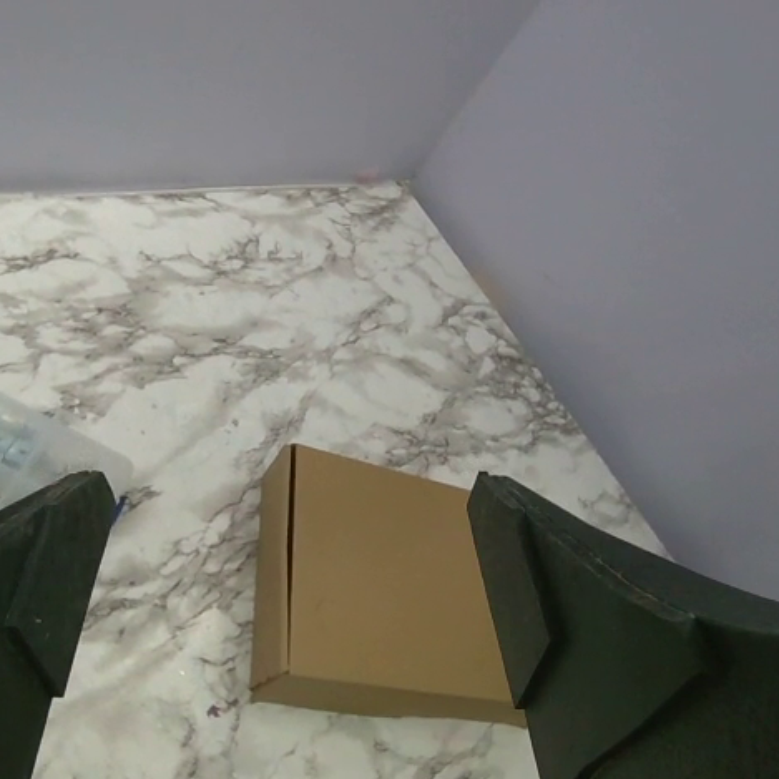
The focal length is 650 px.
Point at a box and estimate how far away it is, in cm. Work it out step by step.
Position in the image: (372, 622)
Opposite edges: (386, 714), (402, 474)
Size in the image = √((402 - 386)² + (714 - 474)²) = 241 px
Physical size ≈ 19.2 cm
Distance = focal length × physical size / size in the image = 650 × 19.2 / 241 = 51.8 cm
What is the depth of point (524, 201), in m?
0.863
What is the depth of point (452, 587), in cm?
53.1
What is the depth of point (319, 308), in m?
0.733
